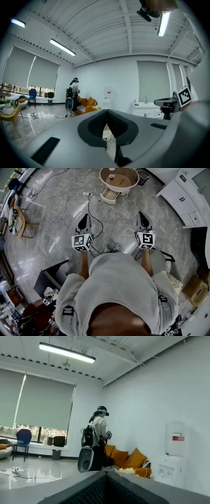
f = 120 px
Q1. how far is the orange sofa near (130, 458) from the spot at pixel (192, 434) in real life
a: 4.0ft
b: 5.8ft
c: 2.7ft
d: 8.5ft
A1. a: 4.0ft

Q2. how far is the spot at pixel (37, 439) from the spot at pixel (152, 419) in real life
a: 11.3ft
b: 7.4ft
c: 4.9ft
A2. a: 11.3ft

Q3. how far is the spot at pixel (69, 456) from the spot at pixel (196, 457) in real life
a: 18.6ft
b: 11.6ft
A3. b: 11.6ft

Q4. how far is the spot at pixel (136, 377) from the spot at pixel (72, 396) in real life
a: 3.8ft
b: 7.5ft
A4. b: 7.5ft

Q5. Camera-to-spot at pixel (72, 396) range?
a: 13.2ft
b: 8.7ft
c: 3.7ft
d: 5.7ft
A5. a: 13.2ft

